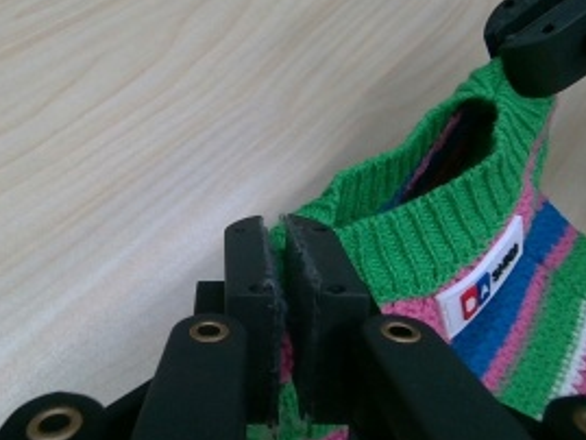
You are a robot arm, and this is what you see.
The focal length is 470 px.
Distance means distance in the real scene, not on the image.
* **point <160, 29>–point <417, 236> distance:** 7.2 inches
* **point <569, 323>–point <245, 33> distance:** 7.6 inches
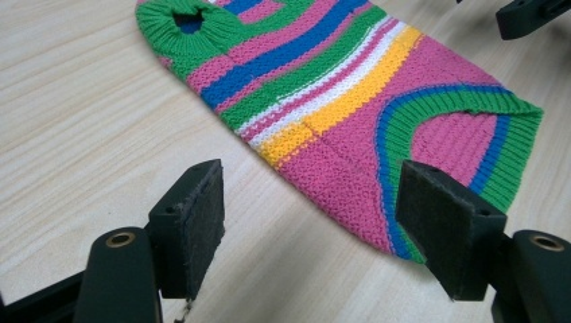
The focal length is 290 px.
* **point <313, 135>–point <23, 284> distance:** 5.7 inches
* **point <209, 295>–point <270, 38> distance:** 6.4 inches
